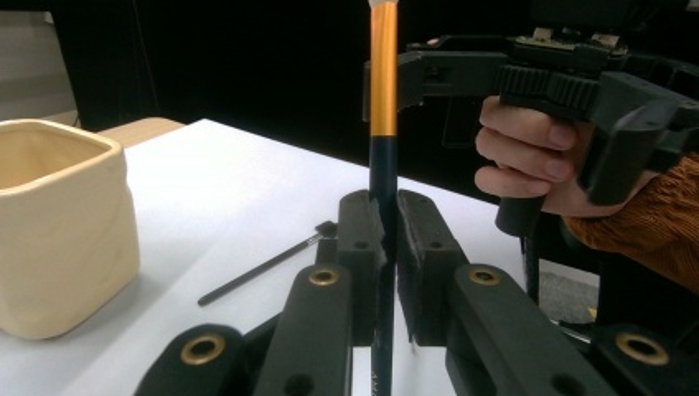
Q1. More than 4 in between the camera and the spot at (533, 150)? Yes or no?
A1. Yes.

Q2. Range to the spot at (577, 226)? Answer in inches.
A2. The spot at (577, 226) sits about 10.7 in away.

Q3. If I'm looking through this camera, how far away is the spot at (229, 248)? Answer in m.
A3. Somewhere near 0.325 m.

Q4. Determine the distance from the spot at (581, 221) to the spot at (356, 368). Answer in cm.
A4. Close to 19.8 cm.

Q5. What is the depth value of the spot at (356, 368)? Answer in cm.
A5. Its depth is about 24.2 cm.

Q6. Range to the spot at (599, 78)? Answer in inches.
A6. 6.5 in.

